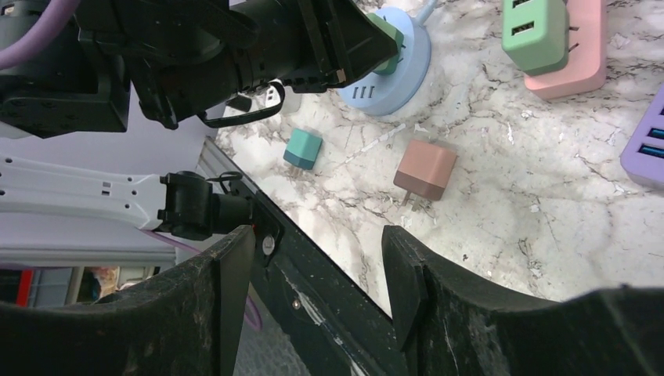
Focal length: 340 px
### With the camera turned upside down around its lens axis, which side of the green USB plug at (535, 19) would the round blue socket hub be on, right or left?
Right.

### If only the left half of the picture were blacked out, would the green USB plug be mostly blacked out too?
No.

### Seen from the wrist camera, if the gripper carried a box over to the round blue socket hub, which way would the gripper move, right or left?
Right.

